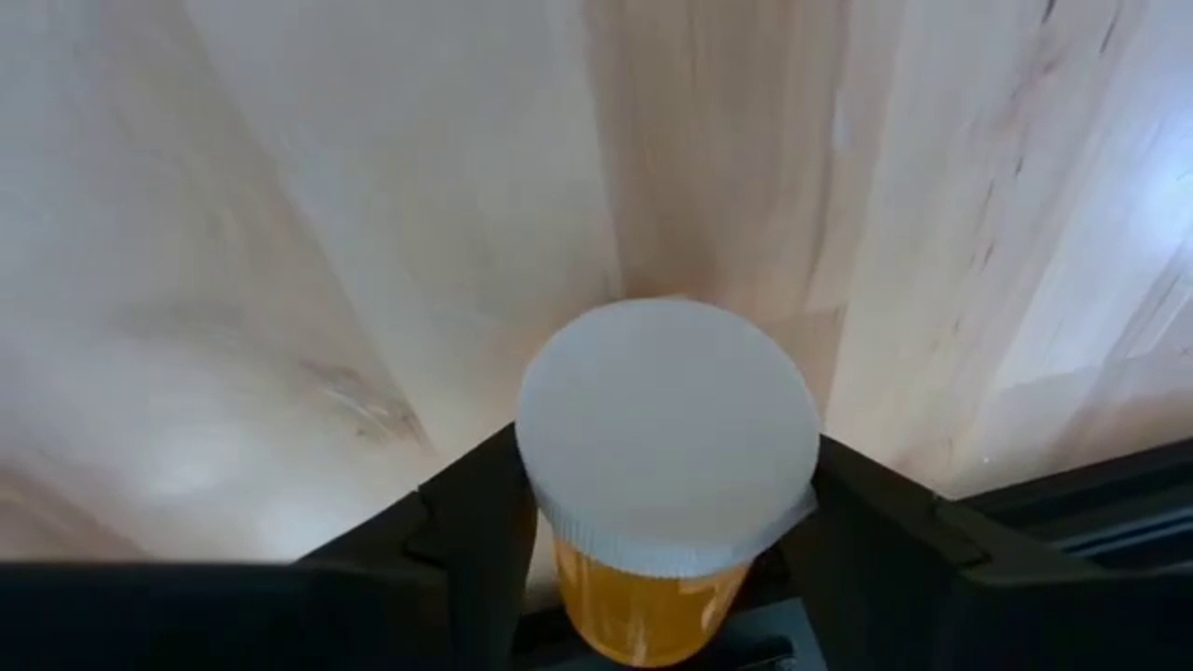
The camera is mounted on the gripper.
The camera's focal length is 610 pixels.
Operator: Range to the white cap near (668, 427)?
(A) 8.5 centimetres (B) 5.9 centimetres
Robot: (A) 8.5 centimetres
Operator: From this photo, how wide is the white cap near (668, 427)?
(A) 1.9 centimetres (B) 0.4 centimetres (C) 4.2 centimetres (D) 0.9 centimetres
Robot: (C) 4.2 centimetres
